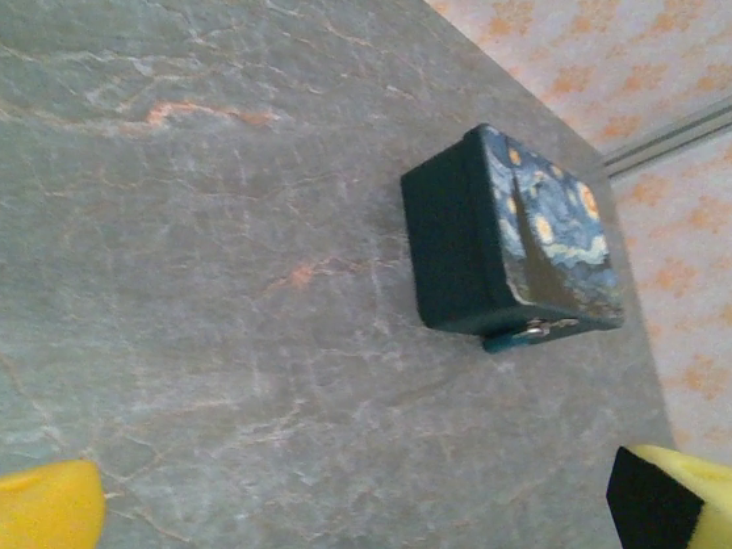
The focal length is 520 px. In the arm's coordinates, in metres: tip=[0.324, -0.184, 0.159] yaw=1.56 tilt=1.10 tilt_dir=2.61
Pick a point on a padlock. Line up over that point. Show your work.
Padlock: at (535, 329)
Going straight down, the gripper lands at: (82, 498)
Error right in the picture ~ 0.276 m
Error up in the picture ~ 0.119 m
Picture right, in the arm's axes = (cos(yaw), sin(yaw)) = (cos(1.56), sin(1.56)) = (0.011, 1.000)
Picture up, in the arm's axes = (-sin(yaw), cos(yaw)) = (-1.000, 0.011)
Move = error right * picture right + error up * picture up = 0.276 * (0.011, 1.000) + 0.119 * (-1.000, 0.011) = (-0.116, 0.277) m
Goal = tip + move = (0.324, -0.184) + (-0.116, 0.277) = (0.208, 0.093) m
Length of the move = sqrt((-0.116)**2 + 0.277**2) = 0.300 m
Lined up before the move (within 0.02 m)? 0.300 >= 0.02, so no
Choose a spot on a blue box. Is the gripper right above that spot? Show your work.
Blue box: at (511, 237)
Going straight down, the gripper lands at: (82, 498)
Error right in the picture ~ 0.201 m
Error up in the picture ~ 0.154 m
Picture right, in the arm's axes = (cos(yaw), sin(yaw)) = (cos(1.56), sin(1.56)) = (0.011, 1.000)
Picture up, in the arm's axes = (-sin(yaw), cos(yaw)) = (-1.000, 0.011)
Move = error right * picture right + error up * picture up = 0.201 * (0.011, 1.000) + 0.154 * (-1.000, 0.011) = (-0.152, 0.203) m
Goal = tip + move = (0.324, -0.184) + (-0.152, 0.203) = (0.172, 0.019) m
Length of the move = sqrt((-0.152)**2 + 0.203**2) = 0.254 m
Lined up (within 0.02 m)? 0.254 >= 0.02, so no
